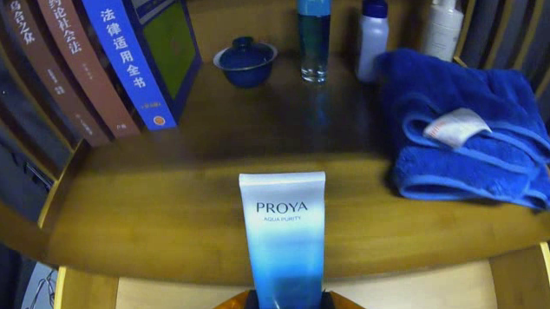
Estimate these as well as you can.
Input: What depth would a depth sensor at the camera report for the pulled-open wooden drawer at pixel (425, 308)? Measure in cm. A rough figure will do.
Output: 23 cm.
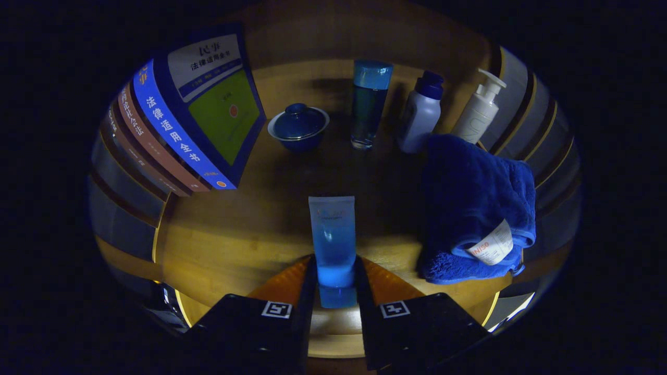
Input: What depth would a depth sensor at the camera report for point (275, 129)? Measure in cm. A rough figure will do.
Output: 18 cm.
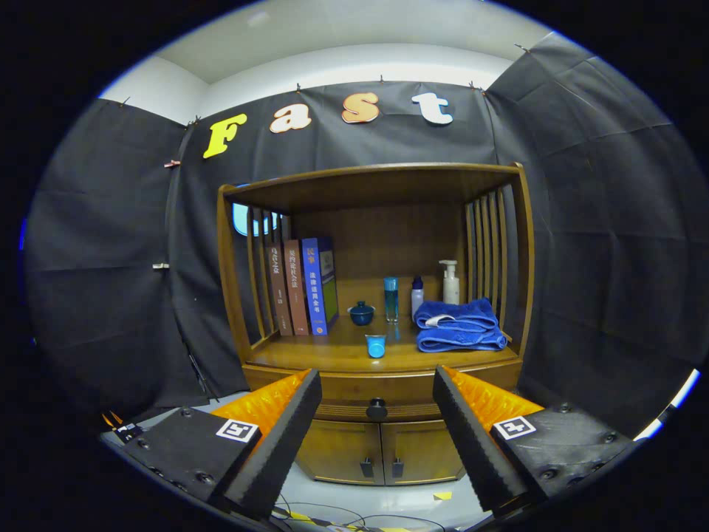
Input: What depth would a depth sensor at the camera report for point (452, 420)? Measure in cm. A rough figure will do.
Output: 9 cm.
